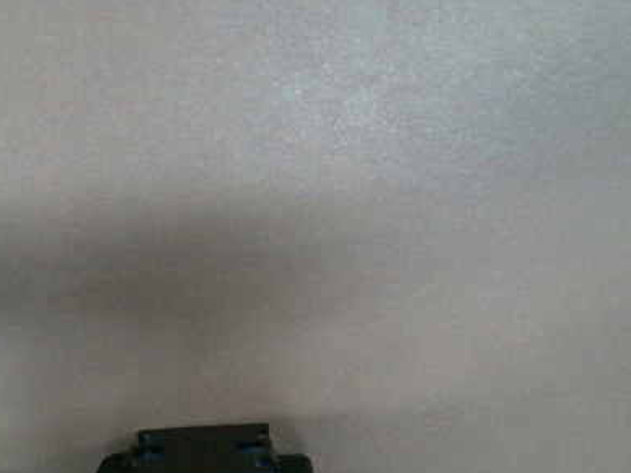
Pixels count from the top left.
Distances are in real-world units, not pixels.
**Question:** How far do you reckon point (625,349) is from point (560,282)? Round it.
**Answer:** Approx. 1 inch

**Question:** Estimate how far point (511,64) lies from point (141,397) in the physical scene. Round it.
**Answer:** Approx. 5 inches

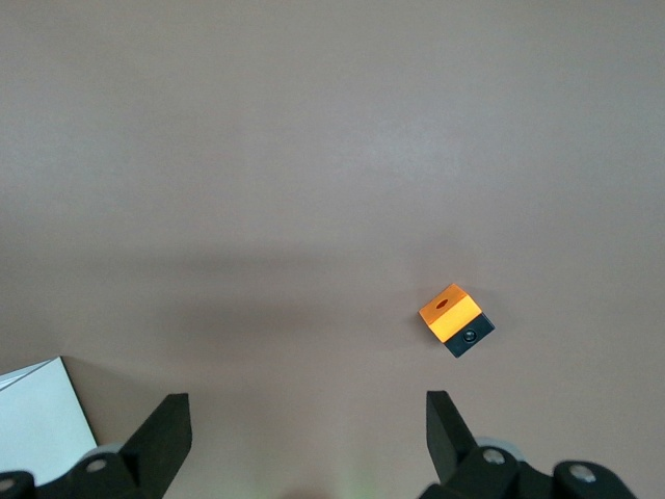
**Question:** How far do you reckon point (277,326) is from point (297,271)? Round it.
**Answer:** Approx. 4 inches

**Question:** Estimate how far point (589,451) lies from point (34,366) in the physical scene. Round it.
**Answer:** Approx. 37 inches

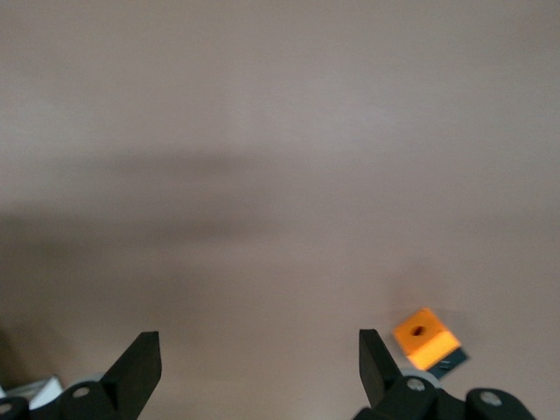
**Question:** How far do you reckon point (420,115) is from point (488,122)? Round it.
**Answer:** Approx. 4 inches

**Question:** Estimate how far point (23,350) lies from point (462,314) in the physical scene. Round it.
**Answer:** Approx. 30 inches

